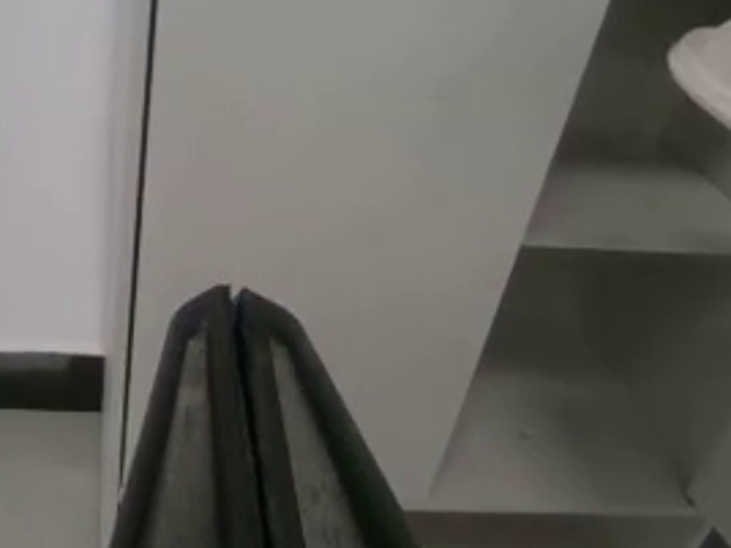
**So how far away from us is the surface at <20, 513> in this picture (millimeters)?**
That's 693 mm.

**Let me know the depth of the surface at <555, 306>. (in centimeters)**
Somewhere near 87.8 cm.

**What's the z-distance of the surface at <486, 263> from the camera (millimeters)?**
Depth: 560 mm.

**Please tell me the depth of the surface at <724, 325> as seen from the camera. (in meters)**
0.723 m.

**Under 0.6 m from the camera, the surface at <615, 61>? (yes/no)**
No.

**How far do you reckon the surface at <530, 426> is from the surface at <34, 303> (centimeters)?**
I'd say 43.6 cm.

